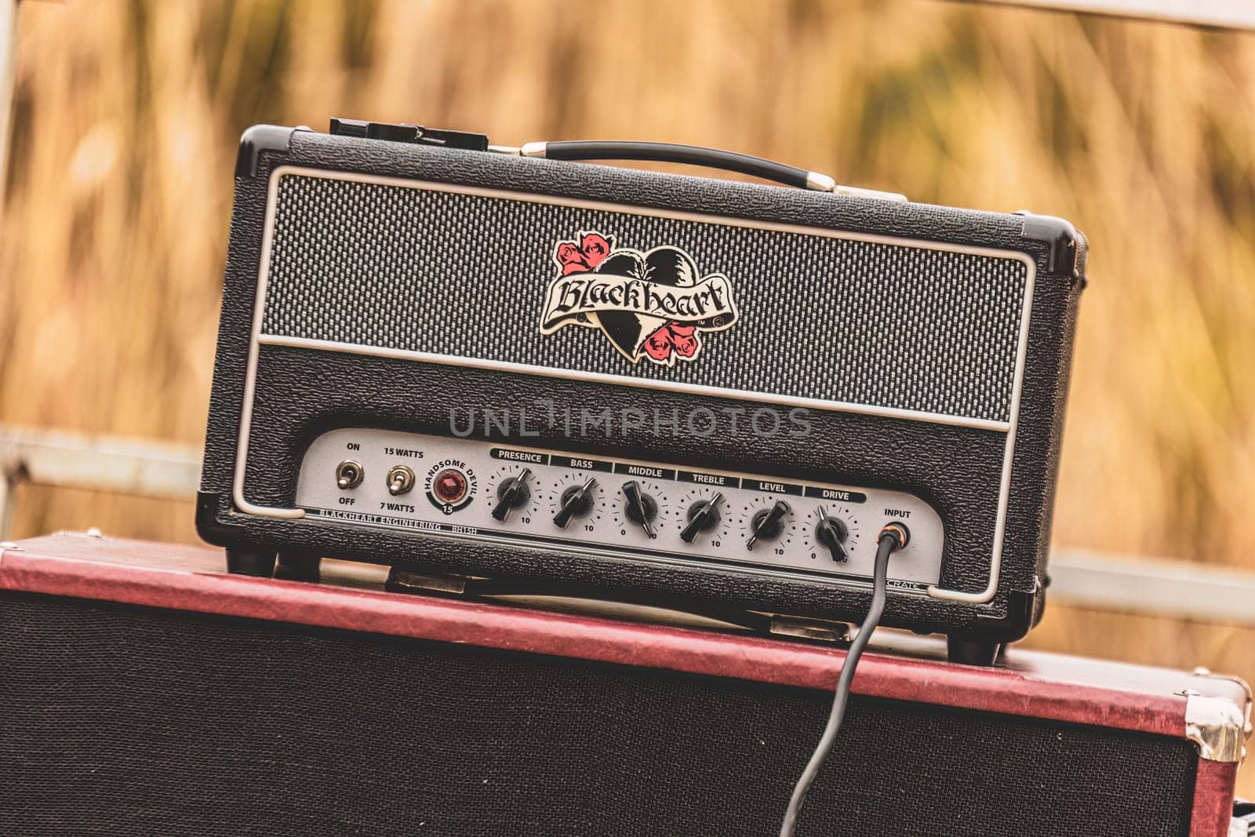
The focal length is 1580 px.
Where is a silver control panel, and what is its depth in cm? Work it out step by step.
Position in the image: (612, 504)
Edge pixels: (301, 470), (939, 545)
Span in the image = sqrt((939 - 301)^2 + (545 - 470)^2) = 642 px
True span ≈ 35.2 cm
Depth = focal length * true span / span in the image = 1580 * 35.2 / 642 = 86.6 cm
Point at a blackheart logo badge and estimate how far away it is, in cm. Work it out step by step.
Position in the image: (637, 299)
Edge pixels: (551, 278), (734, 322)
Span in the image = sqrt((734 - 551)^2 + (322 - 278)^2) = 188 px
True span ≈ 10.3 cm
Depth = focal length * true span / span in the image = 1580 * 10.3 / 188 = 86.6 cm
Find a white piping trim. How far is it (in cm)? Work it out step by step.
Position in the image: (621, 379)
Edge pixels: (257, 291), (1023, 379)
Span in the image = sqrt((1023 - 257)^2 + (379 - 291)^2) = 771 px
True span ≈ 42.2 cm
Depth = focal length * true span / span in the image = 1580 * 42.2 / 771 = 86.5 cm
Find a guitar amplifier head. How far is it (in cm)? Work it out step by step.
Position in the image: (637, 378)
Edge pixels: (223, 328), (1057, 428)
Span in the image = sqrt((1057 - 223)^2 + (428 - 328)^2) = 840 px
True span ≈ 46.0 cm
Depth = focal length * true span / span in the image = 1580 * 46.0 / 840 = 86.5 cm
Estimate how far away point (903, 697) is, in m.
0.810
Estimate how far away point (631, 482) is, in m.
0.863
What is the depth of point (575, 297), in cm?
86.3
